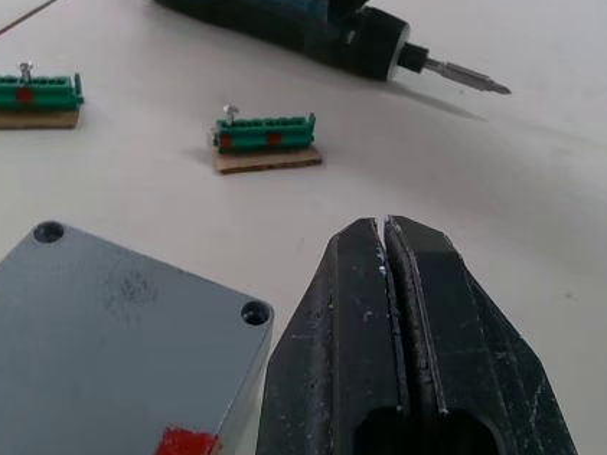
**Question:** Give me the depth of the point at (165, 409).
A: 13 cm
B: 7 cm
C: 40 cm
D: 23 cm
**Answer:** A

**Question:** Depth of the point at (51, 406) from the viewer?
A: 13 cm
B: 27 cm
**Answer:** A

**Question:** Could you figure out which of the point at (473, 77) and the point at (229, 395) is farther away?
A: the point at (229, 395)
B: the point at (473, 77)
**Answer:** B

**Question:** how far is the point at (473, 77) from the point at (56, 219) in real life
A: 77 cm
B: 42 cm
C: 23 cm
D: 13 cm
**Answer:** C

**Question:** need distance the point at (594, 203) to the point at (165, 409)
A: 16 cm
B: 25 cm
C: 38 cm
D: 59 cm
**Answer:** B

**Question:** I'd like the distance from the camera to the point at (594, 203).
A: 40 cm
B: 20 cm
C: 57 cm
D: 29 cm
**Answer:** D

**Question:** What's the camera depth reading for the point at (204, 388)?
A: 14 cm
B: 9 cm
C: 21 cm
**Answer:** A

